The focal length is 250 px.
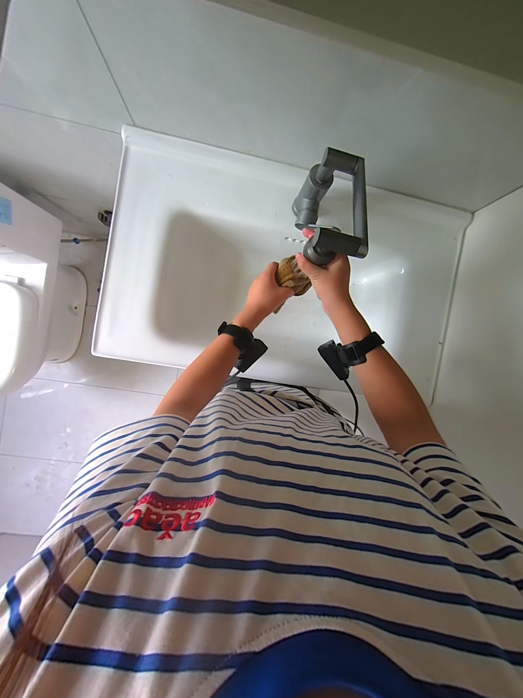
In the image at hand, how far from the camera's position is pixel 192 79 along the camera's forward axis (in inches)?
15.59

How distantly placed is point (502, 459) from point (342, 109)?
764 millimetres

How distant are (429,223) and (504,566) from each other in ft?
2.184

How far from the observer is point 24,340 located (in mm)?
890

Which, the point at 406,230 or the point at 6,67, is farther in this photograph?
the point at 6,67

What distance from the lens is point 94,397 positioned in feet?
4.330

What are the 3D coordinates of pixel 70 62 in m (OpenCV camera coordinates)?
(-0.579, -0.870, 0.771)

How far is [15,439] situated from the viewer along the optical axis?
4.199 ft

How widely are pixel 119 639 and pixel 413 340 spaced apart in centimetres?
68.9

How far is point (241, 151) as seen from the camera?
1.726ft

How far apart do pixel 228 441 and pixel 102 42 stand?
0.586 meters

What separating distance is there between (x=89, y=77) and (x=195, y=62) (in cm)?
79.5

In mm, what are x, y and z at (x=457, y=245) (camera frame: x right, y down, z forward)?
(476, -251, 618)

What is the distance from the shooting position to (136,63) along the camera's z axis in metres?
0.392

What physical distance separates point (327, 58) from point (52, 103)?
0.946 metres

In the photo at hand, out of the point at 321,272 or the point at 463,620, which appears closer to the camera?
the point at 463,620

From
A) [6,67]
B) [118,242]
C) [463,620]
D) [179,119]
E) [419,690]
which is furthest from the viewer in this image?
[6,67]

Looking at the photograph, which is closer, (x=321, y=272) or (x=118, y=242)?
(x=321, y=272)

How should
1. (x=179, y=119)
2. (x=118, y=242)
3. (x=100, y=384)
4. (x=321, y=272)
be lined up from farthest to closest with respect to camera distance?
(x=100, y=384) > (x=118, y=242) > (x=179, y=119) > (x=321, y=272)

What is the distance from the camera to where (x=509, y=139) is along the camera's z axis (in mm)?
436

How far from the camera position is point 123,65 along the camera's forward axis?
39.8 cm

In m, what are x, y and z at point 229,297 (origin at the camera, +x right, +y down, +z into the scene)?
(-0.086, -0.136, 0.675)

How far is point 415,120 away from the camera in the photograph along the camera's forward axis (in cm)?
45.4
